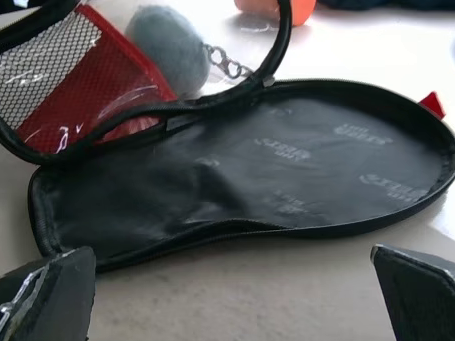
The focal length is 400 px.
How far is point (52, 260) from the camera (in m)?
0.080
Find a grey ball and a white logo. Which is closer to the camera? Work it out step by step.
Grey ball: pixel (158, 30), depth ~ 28.8 cm
White logo: pixel (400, 192), depth ~ 20.3 cm
Compare the depths: 20.3 < 28.8
Closer: white logo
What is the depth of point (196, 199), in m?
0.205
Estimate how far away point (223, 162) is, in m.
0.229
